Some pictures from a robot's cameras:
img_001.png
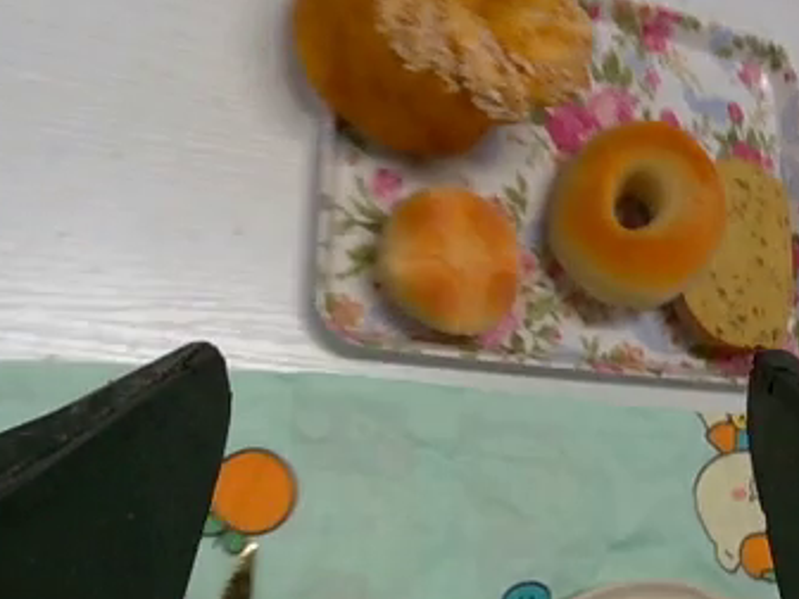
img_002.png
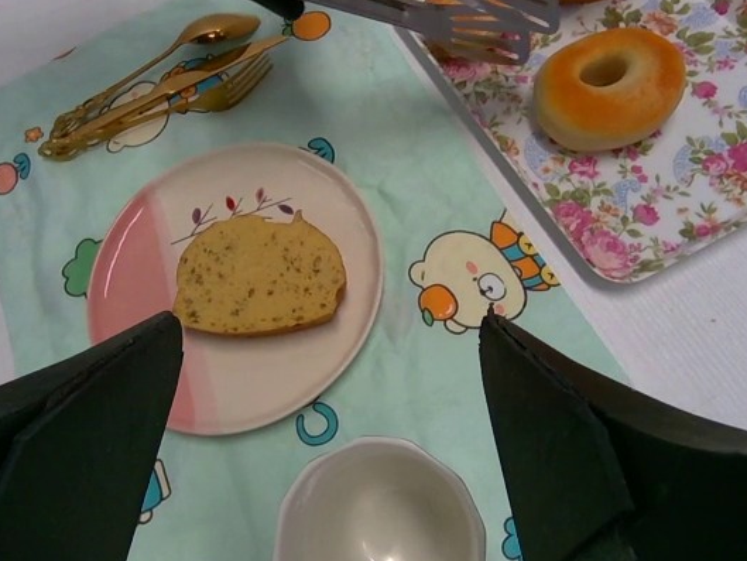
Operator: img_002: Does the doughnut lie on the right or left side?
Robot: right
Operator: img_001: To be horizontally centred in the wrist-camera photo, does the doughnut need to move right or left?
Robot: left
